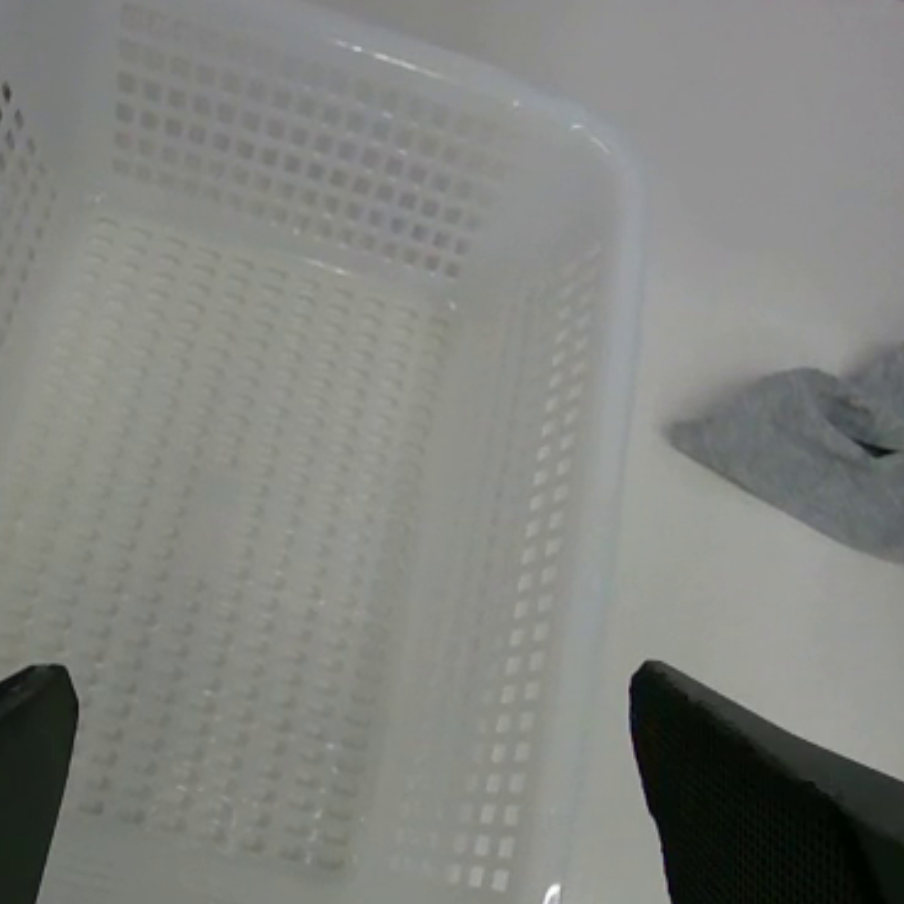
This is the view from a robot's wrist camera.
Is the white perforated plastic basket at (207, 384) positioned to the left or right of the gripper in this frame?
left
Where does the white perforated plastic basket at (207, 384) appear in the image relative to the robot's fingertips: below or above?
above
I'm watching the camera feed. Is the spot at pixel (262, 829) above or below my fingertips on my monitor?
below
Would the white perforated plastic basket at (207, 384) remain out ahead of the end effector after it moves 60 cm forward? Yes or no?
no
